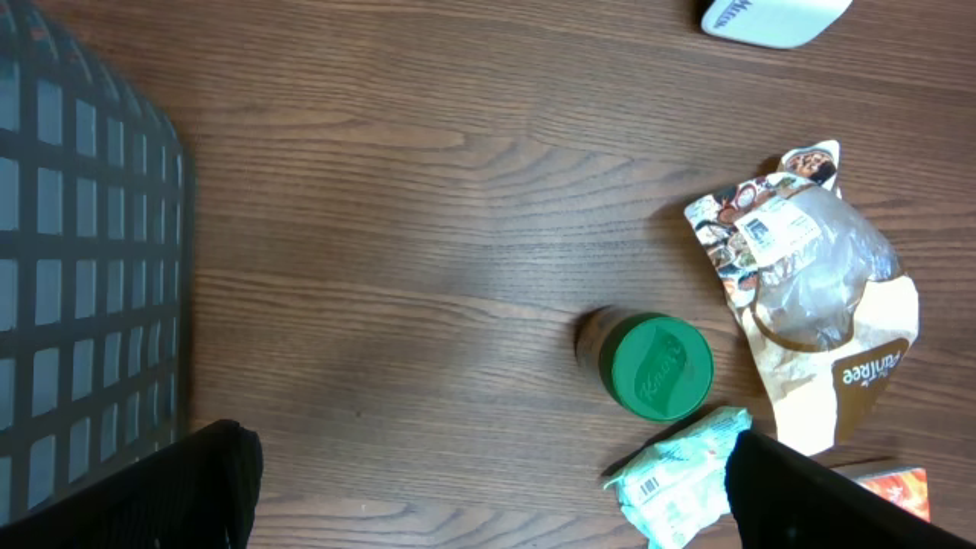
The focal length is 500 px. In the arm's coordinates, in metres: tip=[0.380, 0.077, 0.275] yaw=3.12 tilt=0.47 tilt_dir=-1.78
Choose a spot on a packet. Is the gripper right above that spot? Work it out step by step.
Packet: pixel (821, 295)
Going straight down, the gripper lands at: (453, 321)
Gap right in the image ≈ 0.266 m
Gap up in the image ≈ 0.024 m
Image right, in the arm's axes = (cos(yaw), sin(yaw)) = (cos(3.12), sin(3.12)) = (-1.000, 0.022)
Image up, in the arm's axes = (-sin(yaw), cos(yaw)) = (-0.022, -1.000)
Move = gap right · image right + gap up · image up = 0.266 · (-1.000, 0.022) + 0.024 · (-0.022, -1.000) = (-0.267, -0.018) m
Goal = tip + move = (0.380, 0.077) + (-0.267, -0.018) = (0.113, 0.059) m
Length of the move = √((-0.267)² + (-0.018)²) = 0.268 m
Lined up (within 0.02 m)? 0.268 ≥ 0.02, so no
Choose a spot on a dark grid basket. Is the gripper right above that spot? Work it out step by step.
Dark grid basket: pixel (96, 177)
Going straight down, the gripper lands at: (453, 321)
Gap right in the image ≈ -0.166 m
Gap up in the image ≈ 0.076 m
Image right, in the arm's axes = (cos(yaw), sin(yaw)) = (cos(3.12), sin(3.12)) = (-1.000, 0.022)
Image up, in the arm's axes = (-sin(yaw), cos(yaw)) = (-0.022, -1.000)
Move = gap right · image right + gap up · image up = -0.166 · (-1.000, 0.022) + 0.076 · (-0.022, -1.000) = (0.164, -0.080) m
Goal = tip + move = (0.380, 0.077) + (0.164, -0.080) = (0.544, -0.003) m
Length of the move = √(0.164² + (-0.080)²) = 0.182 m
Lined up (within 0.02 m)? 0.182 ≥ 0.02, so no
